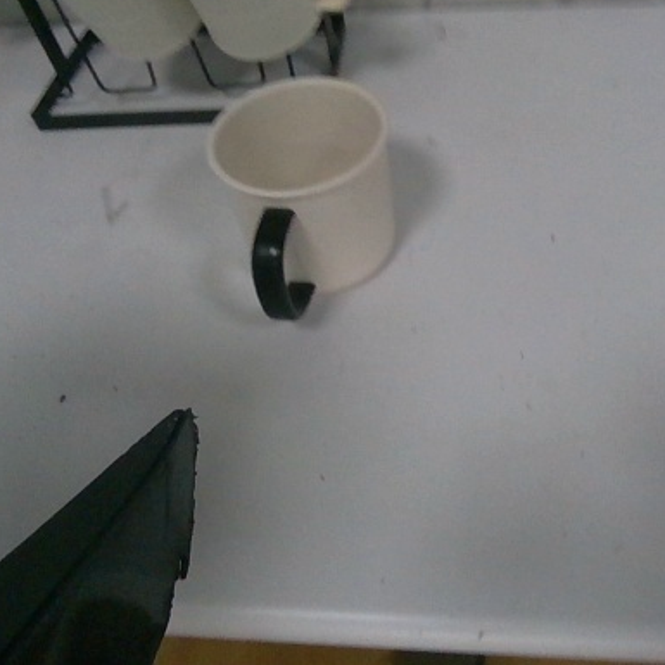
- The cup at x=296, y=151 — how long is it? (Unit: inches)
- Roughly 4.7in at its longest.
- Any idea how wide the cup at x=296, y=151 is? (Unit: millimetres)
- Approximately 78mm.
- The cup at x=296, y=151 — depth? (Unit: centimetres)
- The cup at x=296, y=151 sits about 40.5cm away.
